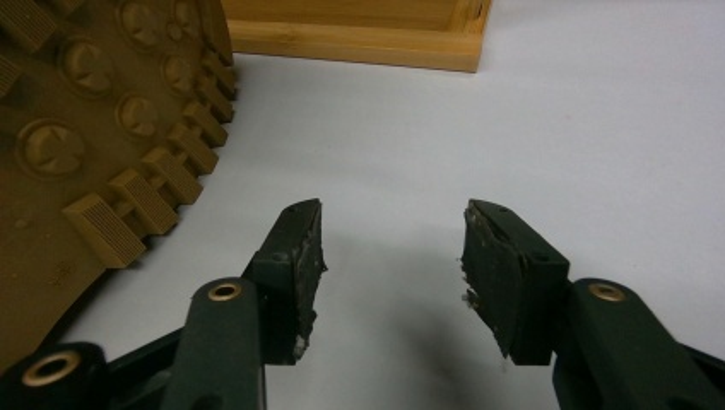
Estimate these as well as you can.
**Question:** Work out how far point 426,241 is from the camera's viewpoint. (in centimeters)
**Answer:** 13.9 centimeters from the camera.

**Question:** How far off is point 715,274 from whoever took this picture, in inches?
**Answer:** 4.7 inches from the camera.

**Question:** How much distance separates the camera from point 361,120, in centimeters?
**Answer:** Estimated at 18.3 centimeters.

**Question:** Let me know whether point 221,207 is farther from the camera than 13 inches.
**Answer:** no

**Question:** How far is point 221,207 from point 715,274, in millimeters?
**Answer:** About 181 millimeters, straight-line.

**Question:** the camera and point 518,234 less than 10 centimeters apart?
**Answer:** yes

